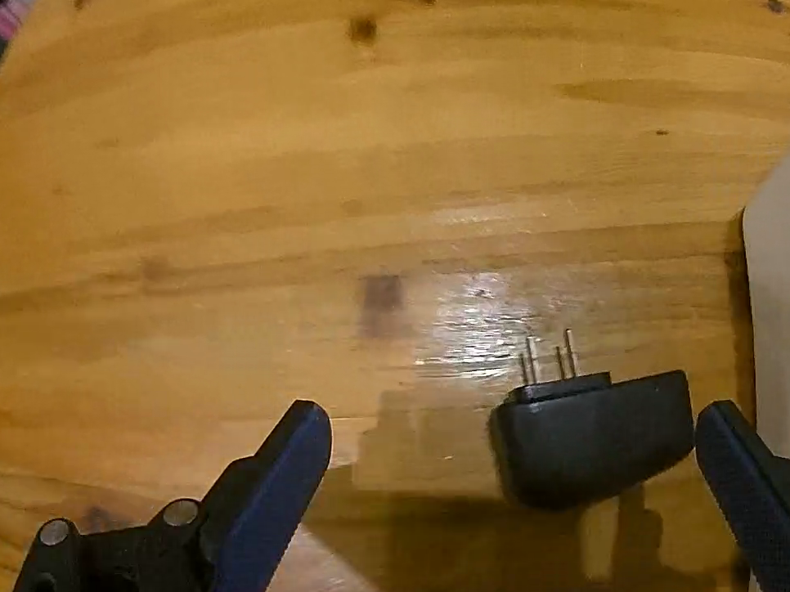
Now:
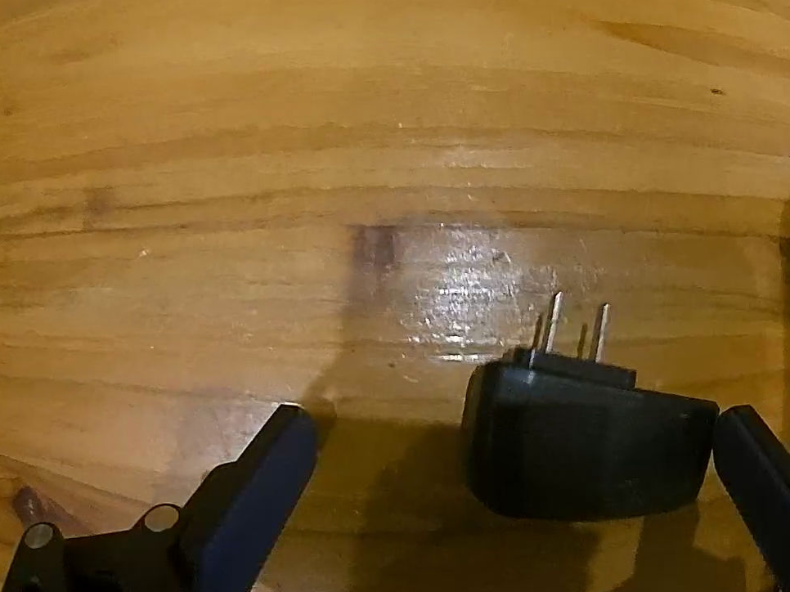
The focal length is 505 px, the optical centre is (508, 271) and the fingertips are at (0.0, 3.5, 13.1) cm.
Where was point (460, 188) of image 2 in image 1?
[446, 240]
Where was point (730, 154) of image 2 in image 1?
[678, 187]
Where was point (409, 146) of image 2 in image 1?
[404, 210]
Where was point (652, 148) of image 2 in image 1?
[608, 190]
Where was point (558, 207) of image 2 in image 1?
[530, 248]
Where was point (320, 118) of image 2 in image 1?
[329, 190]
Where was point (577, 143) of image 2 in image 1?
[544, 194]
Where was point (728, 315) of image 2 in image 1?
[680, 324]
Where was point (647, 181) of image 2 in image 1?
[605, 219]
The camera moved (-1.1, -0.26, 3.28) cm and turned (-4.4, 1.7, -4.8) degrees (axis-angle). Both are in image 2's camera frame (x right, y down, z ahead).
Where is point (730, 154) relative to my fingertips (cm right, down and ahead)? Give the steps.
Match in image 1: (678, 187)
Lens distortion: too large to triangulate
Depth ≈ 15.8 cm
Right of the camera ≈ 7.6 cm
Down from the camera ≈ -4.0 cm
Offset = (right, down, depth) − fingertips = (7.6, -4.0, 15.8) − (0.0, 3.5, 13.1) = (7.6, -7.5, 2.7) cm
Between the fingers? no
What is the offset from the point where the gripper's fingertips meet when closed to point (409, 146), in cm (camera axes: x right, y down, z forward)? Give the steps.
Match in image 1: (404, 210)
Lens distortion: too large to triangulate
Depth ≈ 13.8 cm
Right of the camera = (x − centre x) × depth / focal length = (409 − 508) × 13.8 / 505 = -2.7 cm
Down from the camera = (y − centre y) × depth / focal length = (146 − 271) × 13.8 / 505 = -3.4 cm
Offset = (right, down, depth) − fingertips = (-2.7, -3.4, 13.8) − (0.0, 3.5, 13.1) = (-2.7, -6.9, 0.7) cm
Between the fingers? no
